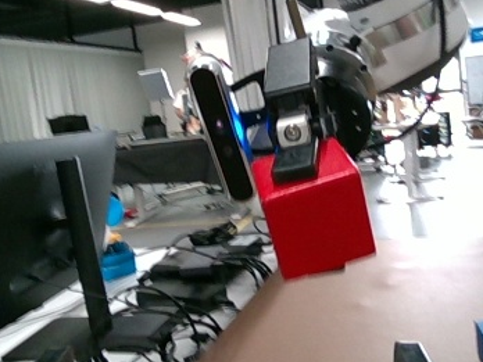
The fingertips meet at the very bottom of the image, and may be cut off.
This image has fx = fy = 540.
Which way is the red block from the gripper, left or right?
Answer: right
How far ahead of your fingertips is the red block, counting only the way the gripper faces, in inches? Just the number.
Answer: 5
